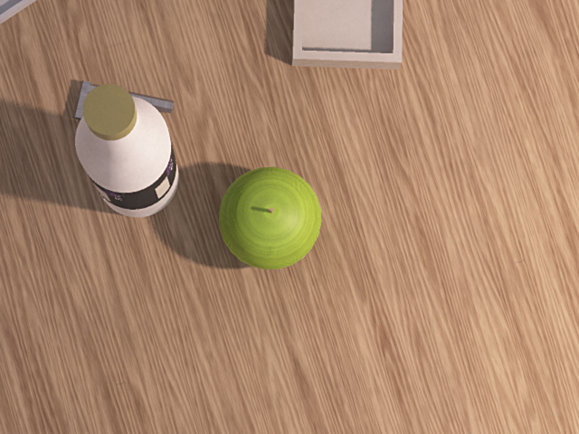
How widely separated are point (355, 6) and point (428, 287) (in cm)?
21.8

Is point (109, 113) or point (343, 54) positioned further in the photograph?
point (343, 54)

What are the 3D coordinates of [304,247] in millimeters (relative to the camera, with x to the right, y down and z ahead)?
(10, 21, 977)

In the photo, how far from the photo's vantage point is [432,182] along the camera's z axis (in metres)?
1.037

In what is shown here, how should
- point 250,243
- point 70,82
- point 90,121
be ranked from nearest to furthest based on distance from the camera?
1. point 90,121
2. point 250,243
3. point 70,82

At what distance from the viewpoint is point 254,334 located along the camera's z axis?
101.6cm

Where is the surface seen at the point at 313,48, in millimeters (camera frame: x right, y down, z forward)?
(18, -126, 1045)

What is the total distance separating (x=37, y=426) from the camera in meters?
1.002

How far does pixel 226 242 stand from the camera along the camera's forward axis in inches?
38.78

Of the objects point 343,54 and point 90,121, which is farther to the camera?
point 343,54

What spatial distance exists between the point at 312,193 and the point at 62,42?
0.736ft

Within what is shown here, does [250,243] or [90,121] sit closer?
[90,121]

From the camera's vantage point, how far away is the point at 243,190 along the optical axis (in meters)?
0.970

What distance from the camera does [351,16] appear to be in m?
1.049

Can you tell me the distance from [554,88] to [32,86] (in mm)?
390

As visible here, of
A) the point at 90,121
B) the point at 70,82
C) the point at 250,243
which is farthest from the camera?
the point at 70,82

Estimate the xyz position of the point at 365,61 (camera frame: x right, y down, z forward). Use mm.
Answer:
(56, -114, 1028)

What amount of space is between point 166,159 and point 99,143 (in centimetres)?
7.0

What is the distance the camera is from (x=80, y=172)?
1029 millimetres

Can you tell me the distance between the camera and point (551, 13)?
1058 millimetres

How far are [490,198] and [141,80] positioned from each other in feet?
0.898

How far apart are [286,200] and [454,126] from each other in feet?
0.520

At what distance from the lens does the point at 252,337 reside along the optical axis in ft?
3.333
